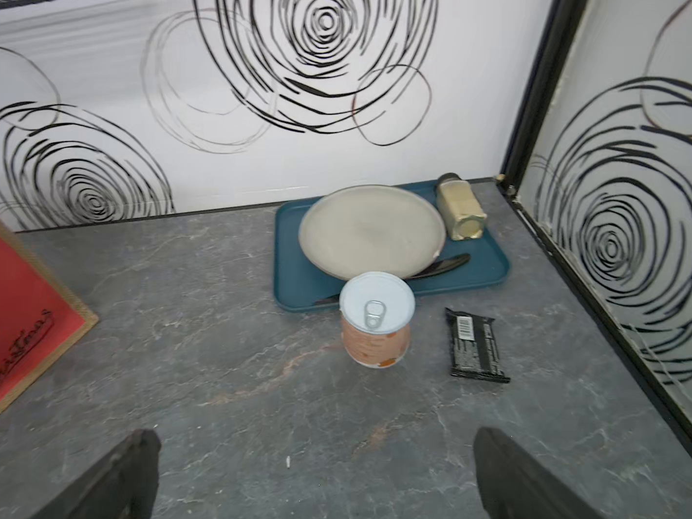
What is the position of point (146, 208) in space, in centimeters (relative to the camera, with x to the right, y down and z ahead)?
(-38.4, -9.2, 59.5)

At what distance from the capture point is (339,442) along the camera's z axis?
0.306 m

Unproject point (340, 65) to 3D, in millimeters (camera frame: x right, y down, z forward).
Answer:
(-10, -266, 481)

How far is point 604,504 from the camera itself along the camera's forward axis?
274mm

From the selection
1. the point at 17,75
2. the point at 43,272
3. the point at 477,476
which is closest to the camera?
the point at 477,476

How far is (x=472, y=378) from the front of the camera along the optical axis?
33.7 cm

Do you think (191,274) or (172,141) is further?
(172,141)

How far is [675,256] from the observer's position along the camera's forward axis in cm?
36.0

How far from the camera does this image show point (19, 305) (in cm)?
32.7

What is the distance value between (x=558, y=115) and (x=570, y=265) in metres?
0.204

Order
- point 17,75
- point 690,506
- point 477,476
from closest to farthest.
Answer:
point 477,476
point 690,506
point 17,75

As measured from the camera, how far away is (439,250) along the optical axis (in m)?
0.431

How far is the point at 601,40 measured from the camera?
420 millimetres

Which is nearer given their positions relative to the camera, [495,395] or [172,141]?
[495,395]

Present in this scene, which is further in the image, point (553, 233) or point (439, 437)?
point (553, 233)

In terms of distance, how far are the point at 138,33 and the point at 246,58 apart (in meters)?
0.150

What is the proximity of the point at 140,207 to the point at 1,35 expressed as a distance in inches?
11.10

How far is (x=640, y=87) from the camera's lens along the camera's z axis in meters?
0.378

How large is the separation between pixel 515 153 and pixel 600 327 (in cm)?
30.3

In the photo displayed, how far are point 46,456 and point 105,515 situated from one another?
0.360m

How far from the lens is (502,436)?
9.2 centimetres

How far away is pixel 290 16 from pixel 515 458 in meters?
0.512

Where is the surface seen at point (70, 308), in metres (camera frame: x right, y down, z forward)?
(-0.349, 0.058, 0.384)
